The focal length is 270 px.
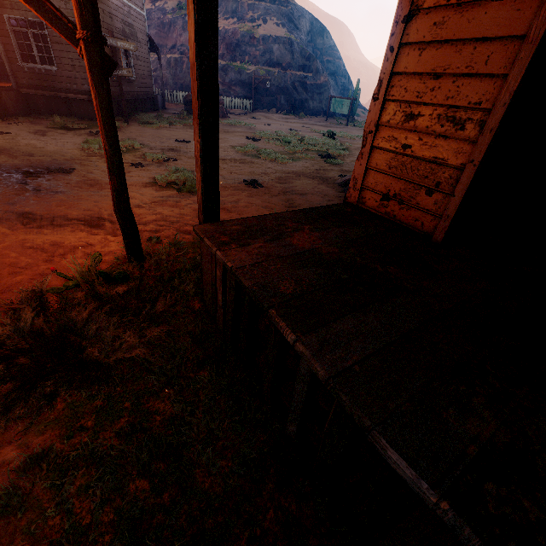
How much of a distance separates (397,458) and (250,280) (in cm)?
116

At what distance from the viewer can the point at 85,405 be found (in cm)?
197

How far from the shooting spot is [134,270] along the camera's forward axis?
338 cm

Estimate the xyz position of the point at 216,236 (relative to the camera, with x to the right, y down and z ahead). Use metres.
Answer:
(-0.46, -0.30, 2.24)

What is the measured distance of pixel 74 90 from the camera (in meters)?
11.6

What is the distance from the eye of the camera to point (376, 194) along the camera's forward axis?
3041 millimetres

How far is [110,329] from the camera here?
2059 mm

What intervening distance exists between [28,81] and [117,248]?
1337cm

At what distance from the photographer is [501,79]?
6.47ft

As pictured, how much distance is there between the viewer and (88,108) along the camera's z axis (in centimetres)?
1209

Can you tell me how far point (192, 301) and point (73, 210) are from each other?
334 centimetres

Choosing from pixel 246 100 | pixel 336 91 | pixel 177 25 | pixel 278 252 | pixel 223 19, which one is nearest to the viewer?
pixel 278 252

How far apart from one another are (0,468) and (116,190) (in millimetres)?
2423

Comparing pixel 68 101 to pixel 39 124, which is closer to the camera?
pixel 39 124

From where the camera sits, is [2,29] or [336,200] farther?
[2,29]

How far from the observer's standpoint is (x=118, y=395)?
6.79 feet

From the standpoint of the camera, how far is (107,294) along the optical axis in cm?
253

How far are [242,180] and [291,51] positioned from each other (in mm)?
31285

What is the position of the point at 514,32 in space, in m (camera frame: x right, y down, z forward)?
(1.64, -1.63, 1.85)

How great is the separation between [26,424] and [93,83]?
107 inches

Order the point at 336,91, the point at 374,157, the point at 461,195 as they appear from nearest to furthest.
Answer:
the point at 461,195 → the point at 374,157 → the point at 336,91

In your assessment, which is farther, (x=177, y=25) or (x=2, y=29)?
(x=177, y=25)

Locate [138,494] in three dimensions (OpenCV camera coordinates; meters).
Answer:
(-0.78, 1.29, 1.59)
